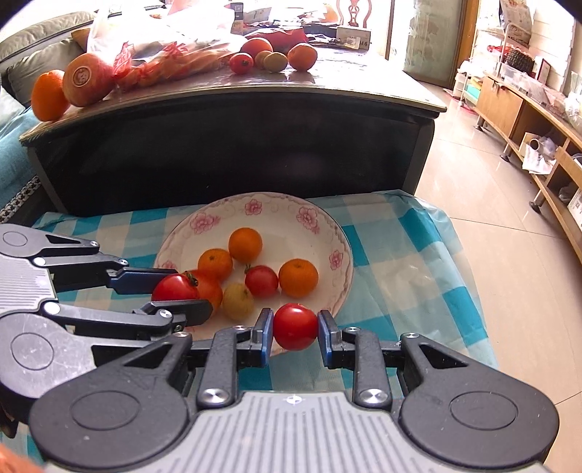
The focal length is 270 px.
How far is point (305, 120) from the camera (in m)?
0.257
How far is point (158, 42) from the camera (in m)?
0.234
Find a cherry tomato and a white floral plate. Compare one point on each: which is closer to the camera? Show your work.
Cherry tomato: at (294, 322), depth ~ 13.0 cm
White floral plate: at (294, 227), depth ~ 28.1 cm
Depths: 13.0 < 28.1
Answer: cherry tomato
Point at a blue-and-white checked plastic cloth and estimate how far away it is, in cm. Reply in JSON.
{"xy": [413, 276], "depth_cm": 24.8}
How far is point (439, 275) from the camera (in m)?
0.236
